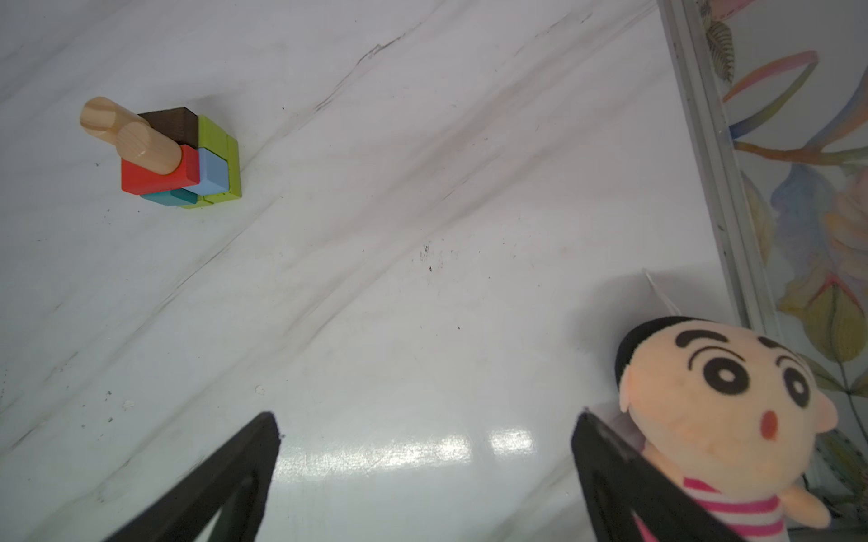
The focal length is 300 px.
Check whether the width of the tan cylinder located at (146, 147) is under 10 millimeters. Yes or no? no
How far is the tan cylinder located at (146, 147) from me, looking through this camera? Roughly 234 millimeters.
